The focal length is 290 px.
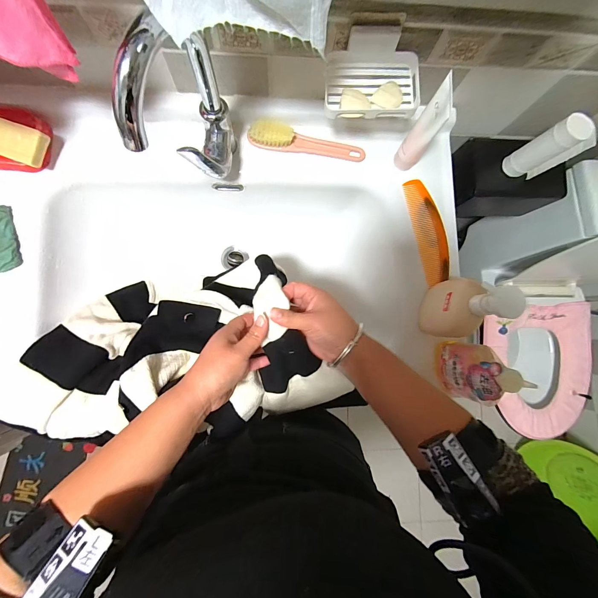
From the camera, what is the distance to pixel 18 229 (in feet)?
1.50

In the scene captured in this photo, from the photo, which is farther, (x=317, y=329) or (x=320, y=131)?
(x=320, y=131)

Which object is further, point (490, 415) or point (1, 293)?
point (490, 415)

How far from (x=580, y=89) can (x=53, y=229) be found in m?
0.91

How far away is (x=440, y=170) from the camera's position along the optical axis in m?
0.53

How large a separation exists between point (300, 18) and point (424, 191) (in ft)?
1.15

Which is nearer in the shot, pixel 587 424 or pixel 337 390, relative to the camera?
pixel 337 390

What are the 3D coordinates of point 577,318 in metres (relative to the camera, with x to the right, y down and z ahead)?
(0.885, 0.062, 0.933)

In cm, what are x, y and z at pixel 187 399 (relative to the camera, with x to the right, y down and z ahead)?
(-11.1, 10.0, 29.1)

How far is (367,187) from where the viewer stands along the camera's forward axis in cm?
55.4

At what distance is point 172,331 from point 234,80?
0.40m

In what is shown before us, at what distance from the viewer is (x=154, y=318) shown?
43.1cm

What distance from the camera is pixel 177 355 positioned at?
44.5 centimetres

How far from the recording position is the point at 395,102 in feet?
1.33

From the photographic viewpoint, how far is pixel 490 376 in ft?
1.22

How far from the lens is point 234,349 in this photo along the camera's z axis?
320 mm

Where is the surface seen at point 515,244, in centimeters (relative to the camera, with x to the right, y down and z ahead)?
(61.8, -15.7, 84.1)

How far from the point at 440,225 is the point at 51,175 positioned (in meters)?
0.65

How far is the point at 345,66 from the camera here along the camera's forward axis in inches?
15.98

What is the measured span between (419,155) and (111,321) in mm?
576

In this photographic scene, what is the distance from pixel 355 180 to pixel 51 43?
0.44m

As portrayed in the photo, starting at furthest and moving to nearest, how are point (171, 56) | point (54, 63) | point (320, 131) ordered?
point (320, 131)
point (171, 56)
point (54, 63)

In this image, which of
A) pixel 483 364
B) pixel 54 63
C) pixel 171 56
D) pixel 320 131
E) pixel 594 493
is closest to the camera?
pixel 54 63
